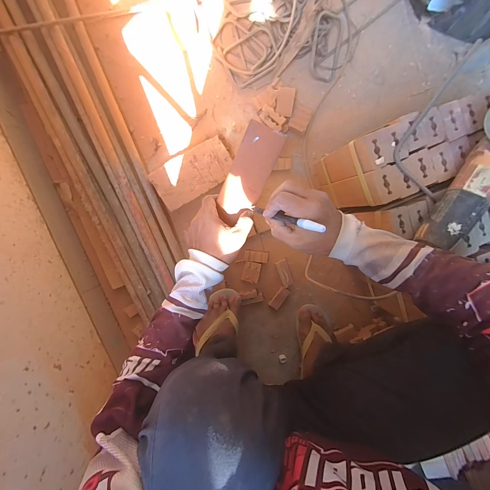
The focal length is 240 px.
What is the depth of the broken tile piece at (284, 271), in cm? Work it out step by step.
Edge pixels: (280, 260), (289, 287)
Real span ≈ 7.9 cm
Span in pixels = sqrt((289 - 280)^2 + (287 - 260)^2) = 28 px
Distance = focal length * real span / span in pixels = 240 * 7.9 / 28 = 67.7 cm
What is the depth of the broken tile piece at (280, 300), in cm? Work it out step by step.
Edge pixels: (287, 289), (271, 308)
Real span ≈ 7.0 cm
Span in pixels = sqrt((287 - 271)^2 + (308 - 289)^2) = 25 px
Distance = focal length * real span / span in pixels = 240 * 7.0 / 25 = 67.2 cm
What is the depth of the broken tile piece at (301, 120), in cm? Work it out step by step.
Edge pixels: (304, 107), (295, 132)
Real span ≈ 6.9 cm
Span in pixels = sqrt((304 - 295)^2 + (132 - 107)^2) = 27 px
Distance = focal length * real span / span in pixels = 240 * 6.9 / 27 = 61.3 cm
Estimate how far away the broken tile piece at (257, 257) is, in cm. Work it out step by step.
Edge pixels: (243, 255), (268, 257)
Real span ≈ 6.6 cm
Span in pixels = sqrt((268 - 243)^2 + (257 - 255)^2) = 25 px
Distance = focal length * real span / span in pixels = 240 * 6.6 / 25 = 63.4 cm
